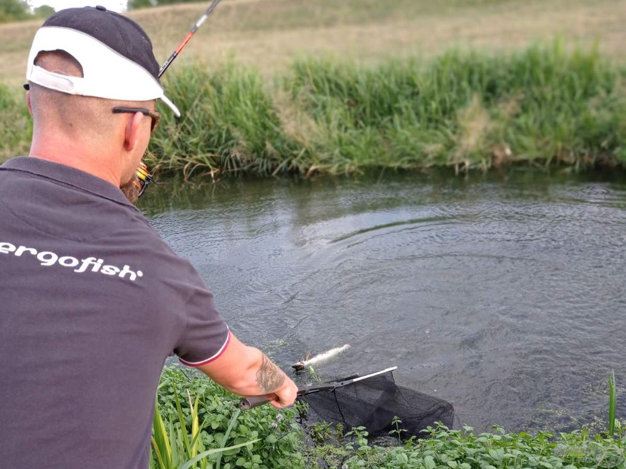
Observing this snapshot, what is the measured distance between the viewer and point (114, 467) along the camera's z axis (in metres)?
1.60

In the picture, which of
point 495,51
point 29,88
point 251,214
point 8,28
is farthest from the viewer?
point 8,28

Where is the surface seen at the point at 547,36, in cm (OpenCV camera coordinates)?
(429, -361, 1136)

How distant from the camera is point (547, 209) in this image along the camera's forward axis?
672cm

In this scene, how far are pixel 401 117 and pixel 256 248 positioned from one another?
373 centimetres

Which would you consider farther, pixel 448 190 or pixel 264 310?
pixel 448 190

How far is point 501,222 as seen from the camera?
640 centimetres

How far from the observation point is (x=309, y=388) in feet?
9.82

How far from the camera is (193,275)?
1.77 meters

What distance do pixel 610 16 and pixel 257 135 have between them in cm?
981

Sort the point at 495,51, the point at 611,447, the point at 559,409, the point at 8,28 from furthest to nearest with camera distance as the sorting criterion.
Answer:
the point at 8,28 → the point at 495,51 → the point at 559,409 → the point at 611,447

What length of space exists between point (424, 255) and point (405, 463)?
3161 mm

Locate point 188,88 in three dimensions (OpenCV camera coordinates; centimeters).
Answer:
(-167, -197, 837)

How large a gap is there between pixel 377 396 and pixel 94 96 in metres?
2.29

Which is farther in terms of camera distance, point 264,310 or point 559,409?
point 264,310

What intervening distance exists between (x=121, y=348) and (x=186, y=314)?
210mm

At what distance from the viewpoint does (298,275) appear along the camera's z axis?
5434 millimetres

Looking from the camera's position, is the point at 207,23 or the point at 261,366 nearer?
the point at 261,366

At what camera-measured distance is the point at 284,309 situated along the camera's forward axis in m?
4.88

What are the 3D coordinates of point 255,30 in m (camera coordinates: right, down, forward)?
(-1.70, -6.00, 18.33)

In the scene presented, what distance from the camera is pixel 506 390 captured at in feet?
12.8

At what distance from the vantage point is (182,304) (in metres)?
1.70

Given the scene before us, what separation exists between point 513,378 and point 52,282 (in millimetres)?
3241
